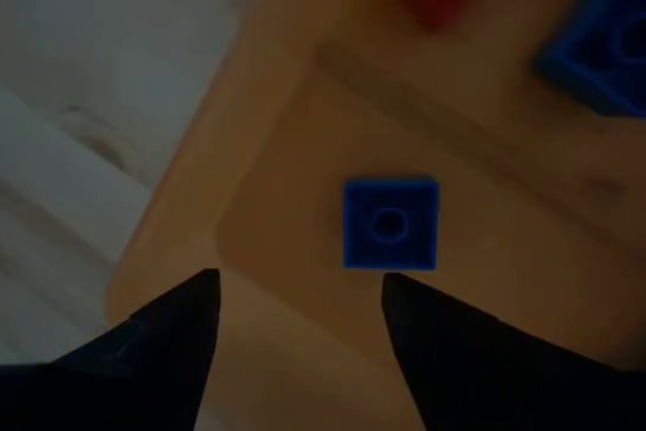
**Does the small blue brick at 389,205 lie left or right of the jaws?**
Right

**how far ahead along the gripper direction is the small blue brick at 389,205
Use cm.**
3.3 centimeters

